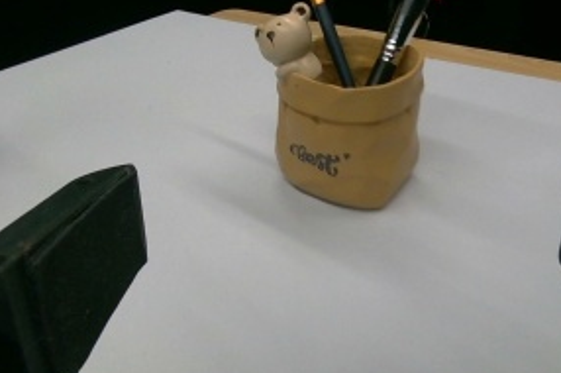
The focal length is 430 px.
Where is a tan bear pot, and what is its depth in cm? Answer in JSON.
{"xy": [346, 128], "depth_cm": 21.0}
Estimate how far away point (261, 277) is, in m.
0.21
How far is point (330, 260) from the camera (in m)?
0.21
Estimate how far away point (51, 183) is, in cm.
28.8
